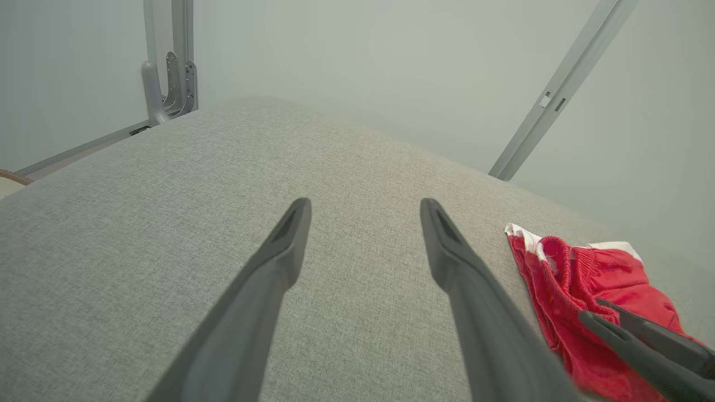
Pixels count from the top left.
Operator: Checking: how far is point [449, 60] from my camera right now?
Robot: 619 millimeters.
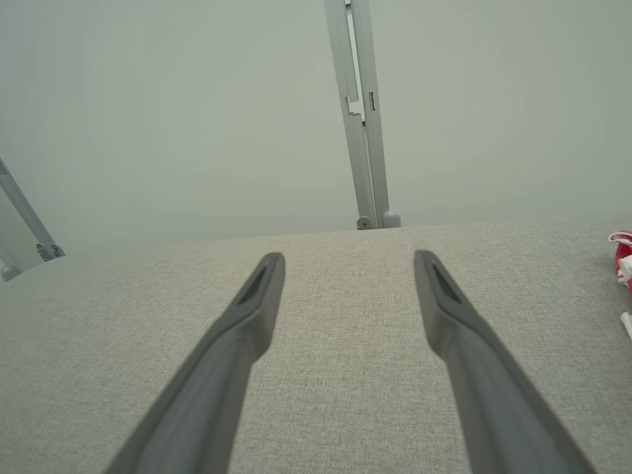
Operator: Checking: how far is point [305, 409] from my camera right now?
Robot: 221 millimeters.
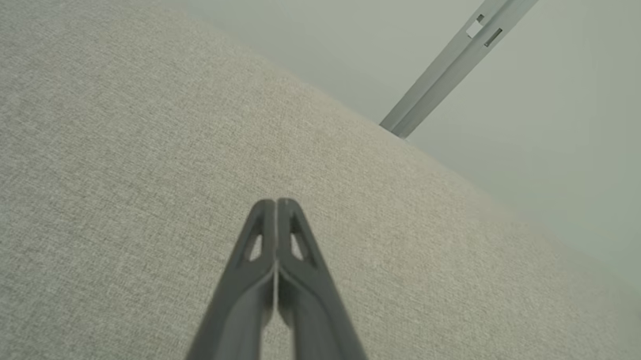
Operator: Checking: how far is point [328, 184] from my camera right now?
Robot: 283 millimeters.
